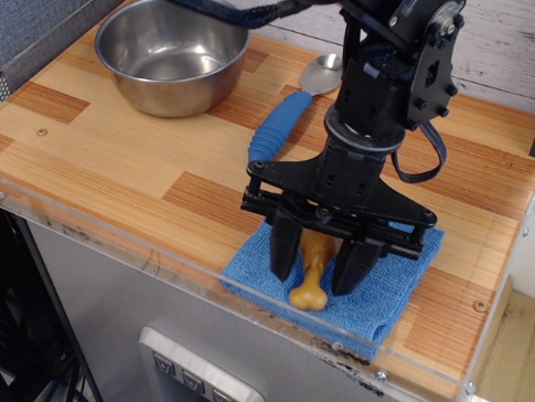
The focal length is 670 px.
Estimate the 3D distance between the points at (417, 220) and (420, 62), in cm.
10.1
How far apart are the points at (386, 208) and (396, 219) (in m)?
0.008
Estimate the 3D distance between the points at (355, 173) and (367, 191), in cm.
1.2
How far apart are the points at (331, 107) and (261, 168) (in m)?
0.052
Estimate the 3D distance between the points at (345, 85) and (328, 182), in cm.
5.3
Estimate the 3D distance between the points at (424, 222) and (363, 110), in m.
0.077
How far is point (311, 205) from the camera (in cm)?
37.1
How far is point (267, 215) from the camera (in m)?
0.371
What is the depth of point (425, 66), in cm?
28.5
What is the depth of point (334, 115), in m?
0.328
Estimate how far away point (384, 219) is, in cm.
35.1
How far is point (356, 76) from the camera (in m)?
0.310
